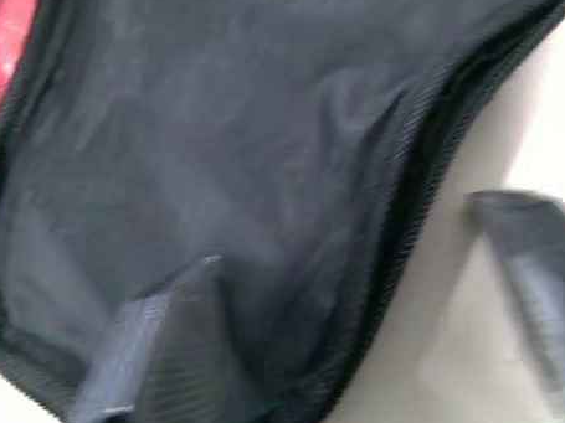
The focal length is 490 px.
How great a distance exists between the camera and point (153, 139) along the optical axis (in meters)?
0.114

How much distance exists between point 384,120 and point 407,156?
0.011 metres

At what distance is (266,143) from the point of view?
0.105 m

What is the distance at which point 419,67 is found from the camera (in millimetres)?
96

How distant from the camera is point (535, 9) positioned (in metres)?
0.099

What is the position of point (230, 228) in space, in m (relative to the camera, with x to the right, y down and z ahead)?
(-0.011, 0.004, 0.103)

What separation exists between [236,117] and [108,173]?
0.111ft

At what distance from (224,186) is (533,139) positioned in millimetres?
66

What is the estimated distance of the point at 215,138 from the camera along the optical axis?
4.30 inches

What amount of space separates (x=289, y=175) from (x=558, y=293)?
0.178 ft

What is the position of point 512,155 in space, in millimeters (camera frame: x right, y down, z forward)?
(48, -12, 102)

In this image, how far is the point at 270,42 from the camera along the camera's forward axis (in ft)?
0.359

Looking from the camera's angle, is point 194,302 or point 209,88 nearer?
point 194,302

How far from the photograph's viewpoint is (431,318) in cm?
9.8

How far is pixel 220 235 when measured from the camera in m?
0.103

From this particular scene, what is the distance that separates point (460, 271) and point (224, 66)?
0.068 metres

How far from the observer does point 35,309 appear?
0.112 metres

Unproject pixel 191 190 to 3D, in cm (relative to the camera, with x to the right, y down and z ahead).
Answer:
(-2.0, -0.5, 10.8)

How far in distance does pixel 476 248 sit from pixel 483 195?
20mm
